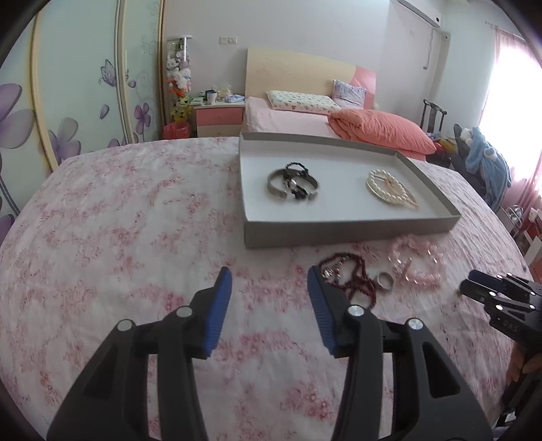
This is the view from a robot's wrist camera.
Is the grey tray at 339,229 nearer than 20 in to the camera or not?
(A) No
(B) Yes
(B)

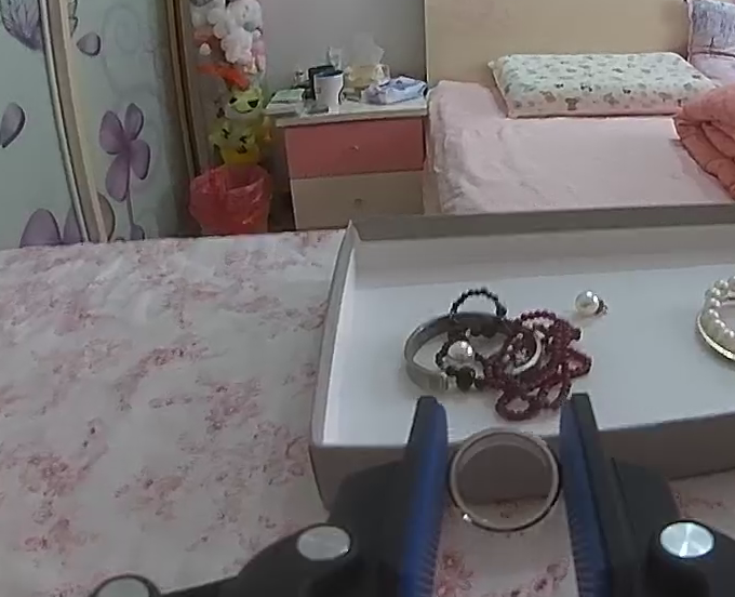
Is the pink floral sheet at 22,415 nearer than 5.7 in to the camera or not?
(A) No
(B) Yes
(A)

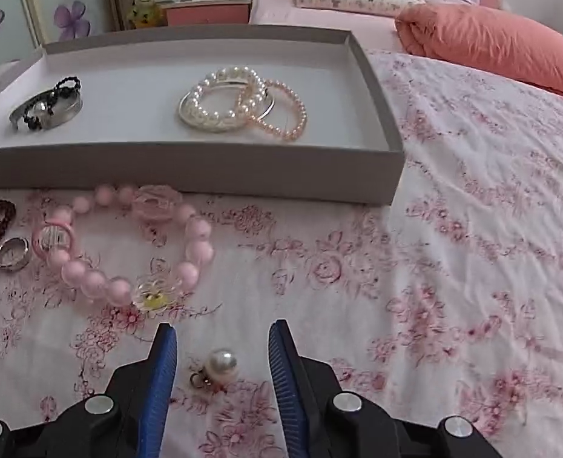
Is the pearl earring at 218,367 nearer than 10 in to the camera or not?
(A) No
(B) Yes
(B)

